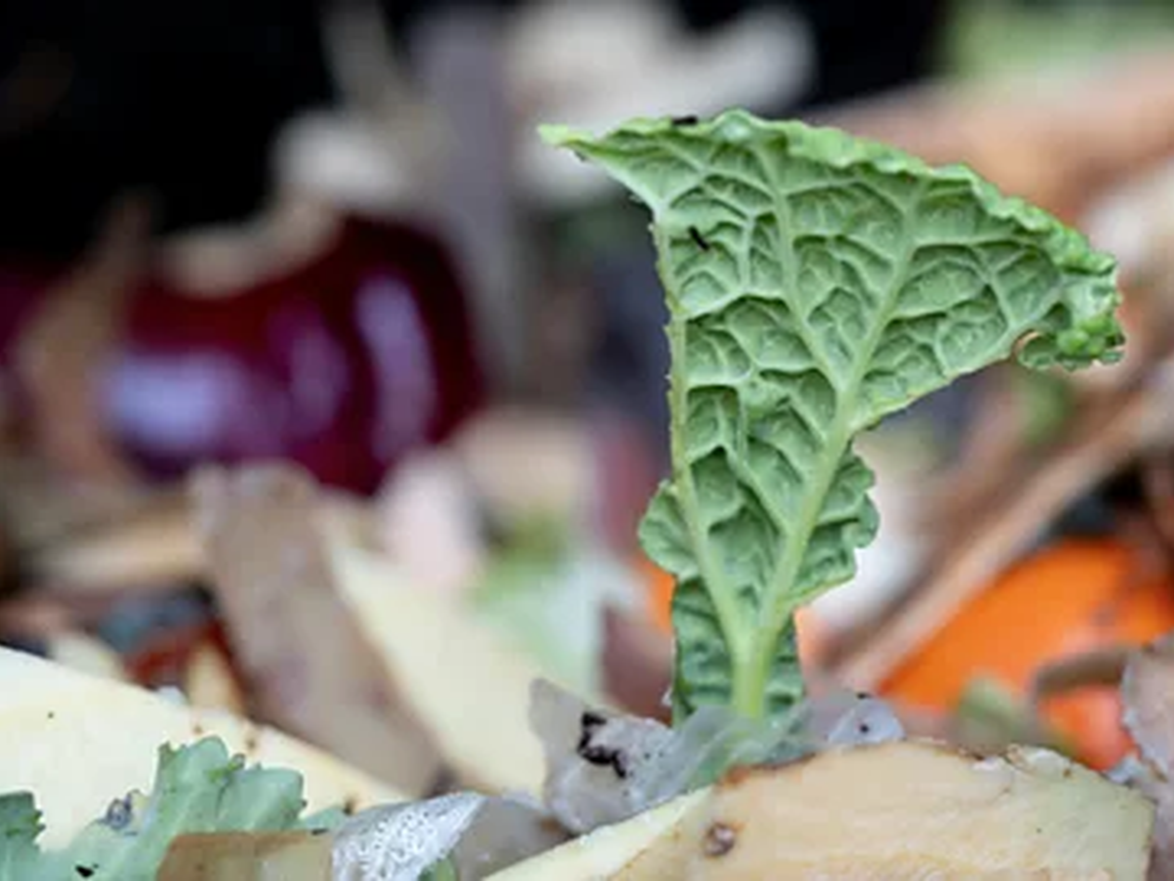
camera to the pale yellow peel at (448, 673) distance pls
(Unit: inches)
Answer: ~18.7 inches
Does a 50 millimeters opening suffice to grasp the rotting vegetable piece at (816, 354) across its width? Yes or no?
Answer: no
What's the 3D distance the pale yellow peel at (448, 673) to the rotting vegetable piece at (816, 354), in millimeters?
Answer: ~145 millimeters
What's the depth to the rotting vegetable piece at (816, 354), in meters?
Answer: ~0.352 meters
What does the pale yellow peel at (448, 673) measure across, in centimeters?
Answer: ~1.8 centimeters
